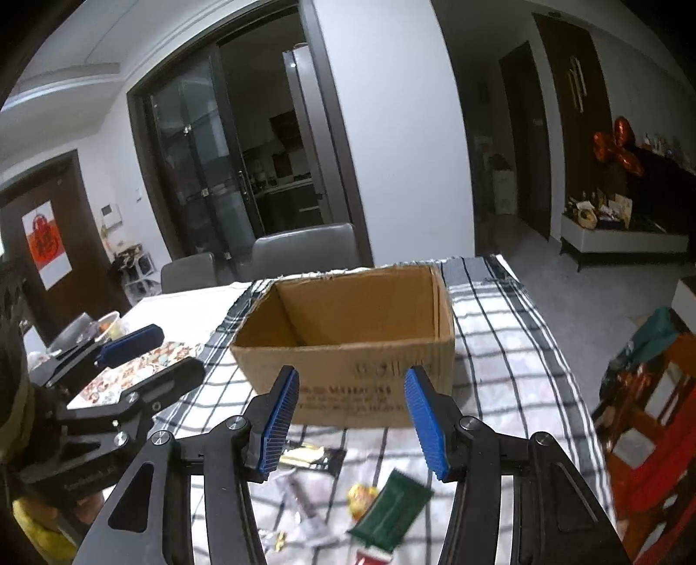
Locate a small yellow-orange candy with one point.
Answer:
[362,496]

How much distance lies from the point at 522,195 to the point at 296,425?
346.3 cm

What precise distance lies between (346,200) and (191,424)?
1371mm

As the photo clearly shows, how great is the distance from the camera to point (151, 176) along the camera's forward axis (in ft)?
4.813

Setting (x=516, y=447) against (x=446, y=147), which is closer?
(x=516, y=447)

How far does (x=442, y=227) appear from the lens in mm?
1366

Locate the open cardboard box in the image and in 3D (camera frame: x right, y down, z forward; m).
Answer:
[348, 357], at (-0.003, 0.052, 0.239)

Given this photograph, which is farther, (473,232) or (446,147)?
(473,232)

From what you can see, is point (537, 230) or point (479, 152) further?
point (479, 152)

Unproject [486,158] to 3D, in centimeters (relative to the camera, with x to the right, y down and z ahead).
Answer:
(173.4, -181.1, 279.6)

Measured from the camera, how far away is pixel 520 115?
2.038 metres

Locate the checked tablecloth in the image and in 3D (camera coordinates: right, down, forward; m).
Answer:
[500, 348], at (0.236, 0.078, 0.374)

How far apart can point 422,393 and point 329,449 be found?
249 mm

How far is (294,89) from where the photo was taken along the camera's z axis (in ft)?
4.122

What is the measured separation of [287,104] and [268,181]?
120.6 cm

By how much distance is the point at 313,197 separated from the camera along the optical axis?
129.93 inches

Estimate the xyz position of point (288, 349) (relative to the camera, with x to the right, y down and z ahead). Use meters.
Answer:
(-0.060, 0.048, 0.248)

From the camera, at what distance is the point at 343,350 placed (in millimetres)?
235

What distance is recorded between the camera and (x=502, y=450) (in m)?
0.065

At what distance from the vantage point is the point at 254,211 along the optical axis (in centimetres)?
159.5

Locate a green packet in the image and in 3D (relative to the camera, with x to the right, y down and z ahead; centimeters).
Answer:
(392,509), at (4.0, 21.1, 20.7)
